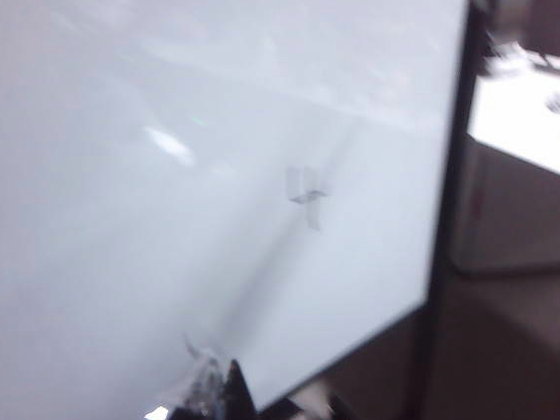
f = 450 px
The Euclidean distance from the gripper fingertips to the whiteboard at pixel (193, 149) is 0.330 m.
